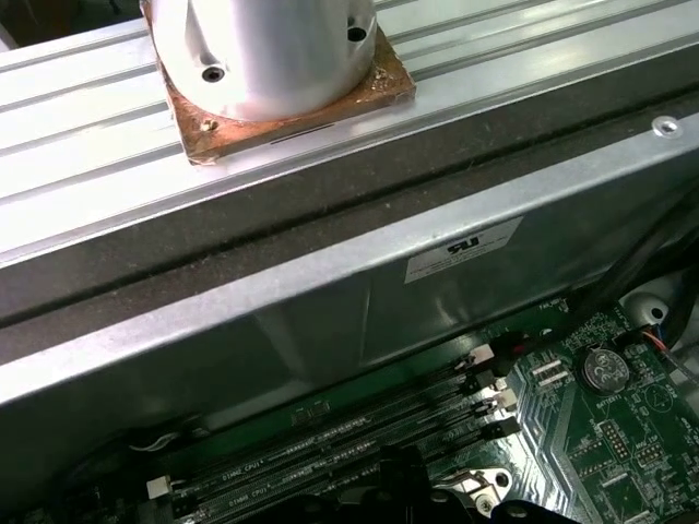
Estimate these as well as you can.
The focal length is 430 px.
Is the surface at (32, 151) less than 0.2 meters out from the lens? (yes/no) No
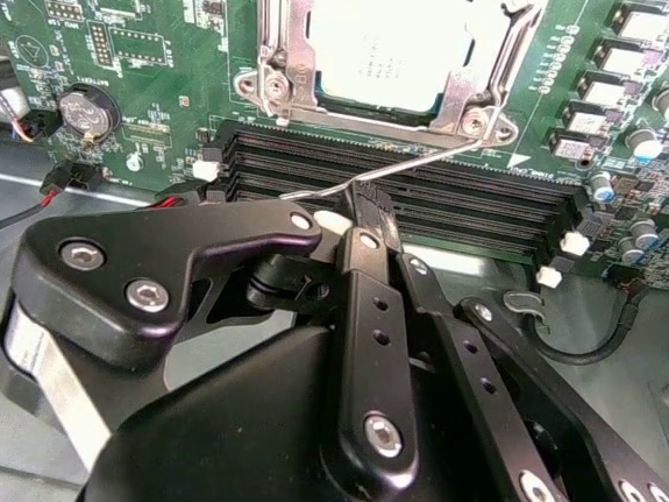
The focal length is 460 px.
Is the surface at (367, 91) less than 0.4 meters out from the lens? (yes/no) Yes
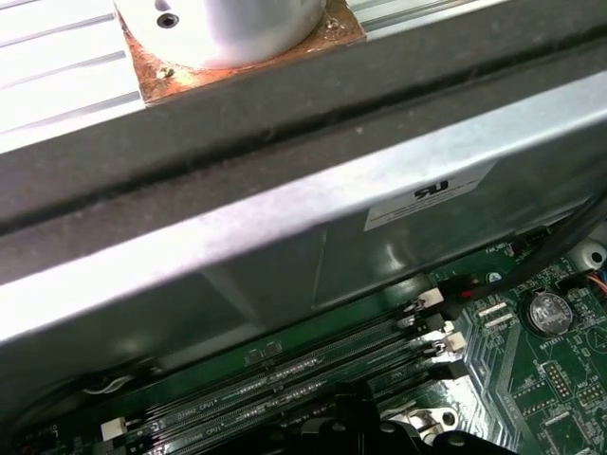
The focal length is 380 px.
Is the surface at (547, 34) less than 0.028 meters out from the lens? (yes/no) No
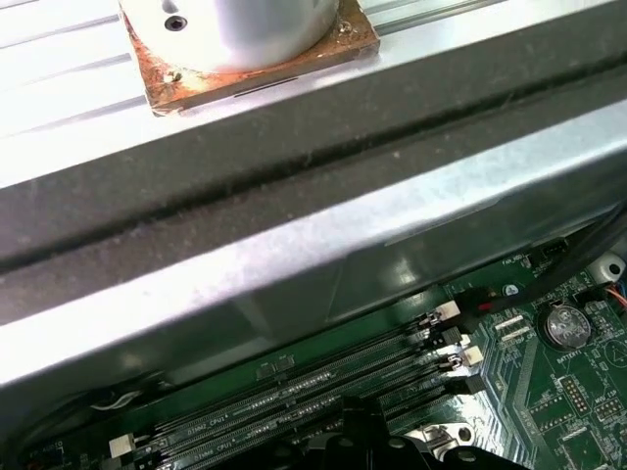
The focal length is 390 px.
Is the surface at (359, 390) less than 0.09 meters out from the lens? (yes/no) No
